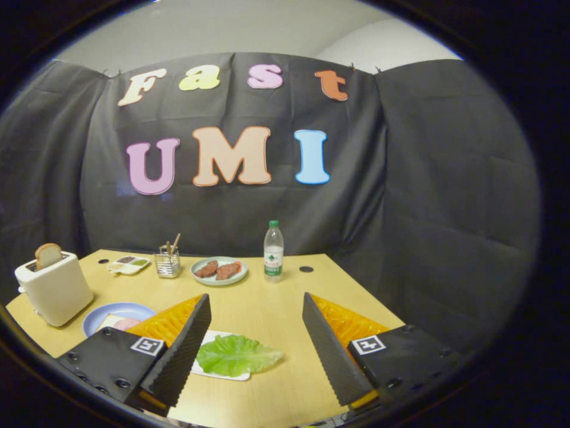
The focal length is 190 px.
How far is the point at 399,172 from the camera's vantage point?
91.4 centimetres

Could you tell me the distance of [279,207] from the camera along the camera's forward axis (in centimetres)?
94.9

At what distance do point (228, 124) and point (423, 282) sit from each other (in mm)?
1293

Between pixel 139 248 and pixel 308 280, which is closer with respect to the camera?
pixel 308 280

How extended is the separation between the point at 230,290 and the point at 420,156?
3.567ft

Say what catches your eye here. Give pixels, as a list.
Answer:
- toaster (54, 288)
- white tray (217, 337)

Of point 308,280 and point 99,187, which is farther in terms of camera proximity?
point 99,187

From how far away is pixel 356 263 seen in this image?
1021 millimetres

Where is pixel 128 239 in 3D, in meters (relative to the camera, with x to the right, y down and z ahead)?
(-0.842, 0.154, 0.799)

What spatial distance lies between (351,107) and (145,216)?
1.347m

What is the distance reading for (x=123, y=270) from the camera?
53.4 cm

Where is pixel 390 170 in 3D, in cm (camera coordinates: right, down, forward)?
(60.5, -28.1, 96.6)

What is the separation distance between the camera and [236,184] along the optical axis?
89.4 centimetres

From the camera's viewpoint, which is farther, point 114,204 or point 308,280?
point 114,204

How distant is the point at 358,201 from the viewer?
979mm

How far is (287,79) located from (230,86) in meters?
0.325

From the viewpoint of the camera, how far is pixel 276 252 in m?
0.607

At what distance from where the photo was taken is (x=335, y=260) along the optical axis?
1.008 meters
